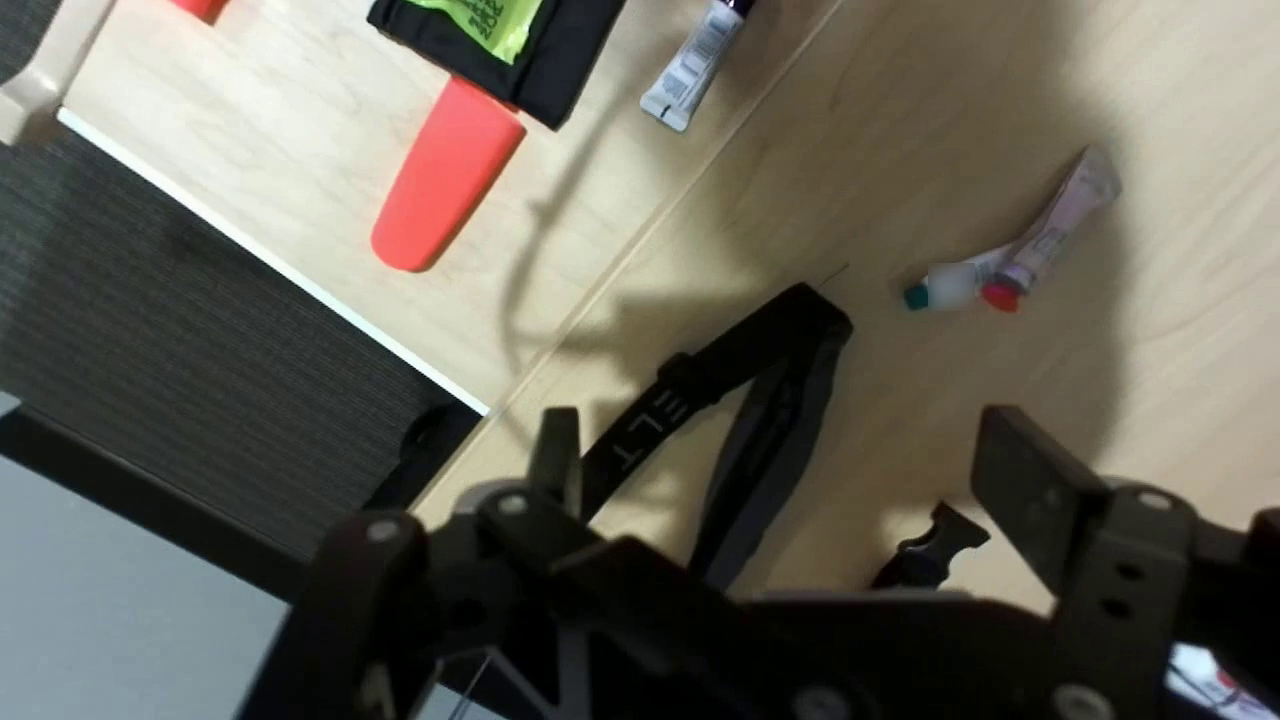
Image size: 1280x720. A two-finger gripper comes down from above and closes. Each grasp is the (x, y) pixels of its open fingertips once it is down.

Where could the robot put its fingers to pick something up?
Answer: [[1001, 203], [1059, 263]]

